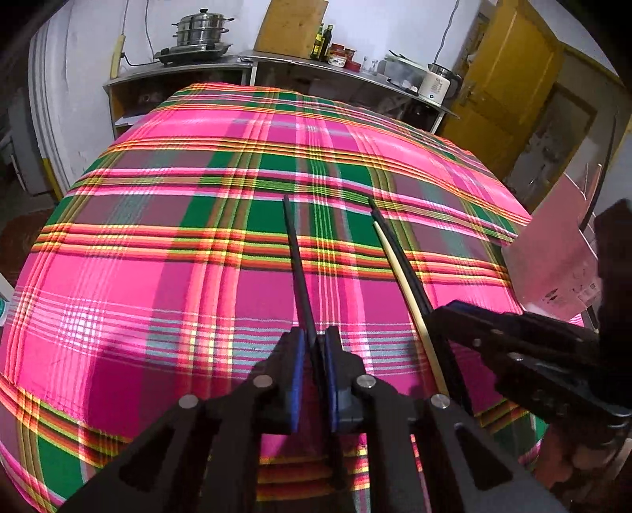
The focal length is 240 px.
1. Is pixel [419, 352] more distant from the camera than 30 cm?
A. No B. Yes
A
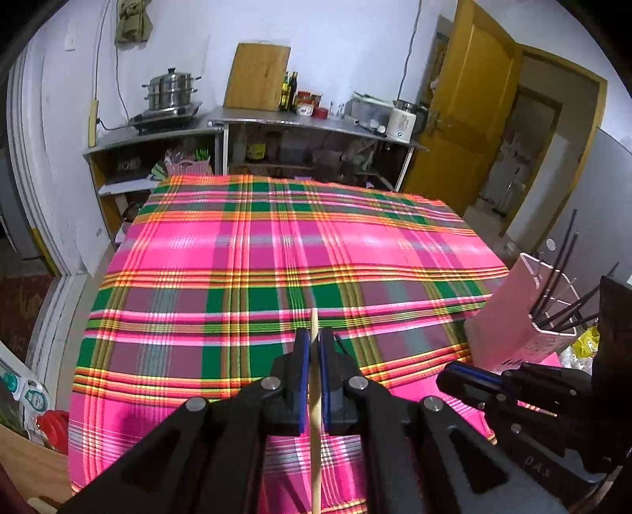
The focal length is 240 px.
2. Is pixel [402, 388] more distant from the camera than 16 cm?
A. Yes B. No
A
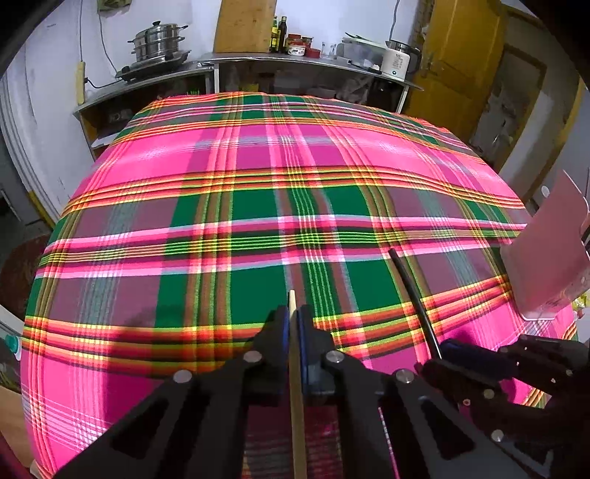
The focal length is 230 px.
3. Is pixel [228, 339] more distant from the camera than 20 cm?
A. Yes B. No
B
